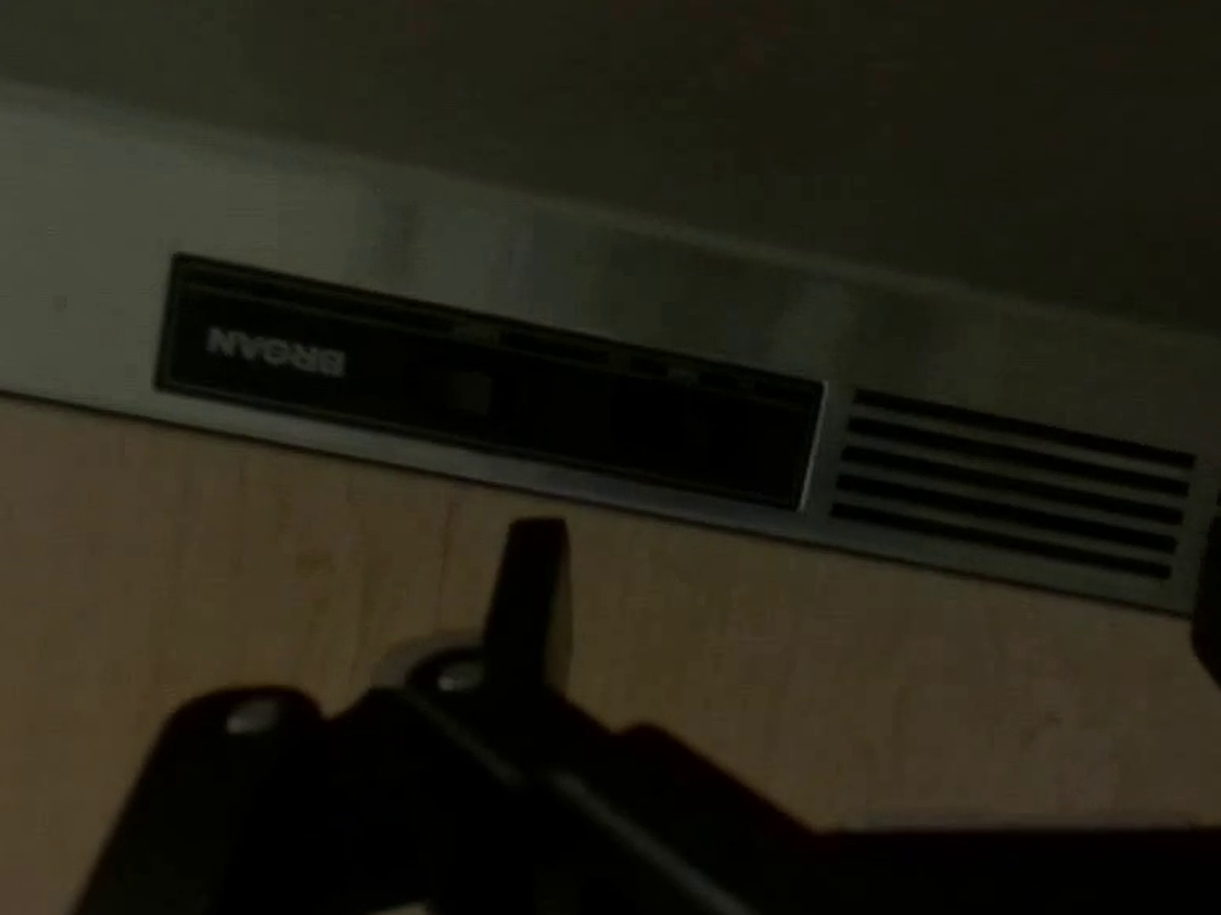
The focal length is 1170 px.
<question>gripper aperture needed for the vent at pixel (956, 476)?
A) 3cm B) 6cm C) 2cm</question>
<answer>A</answer>
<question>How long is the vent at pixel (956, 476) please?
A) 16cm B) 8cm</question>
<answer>B</answer>
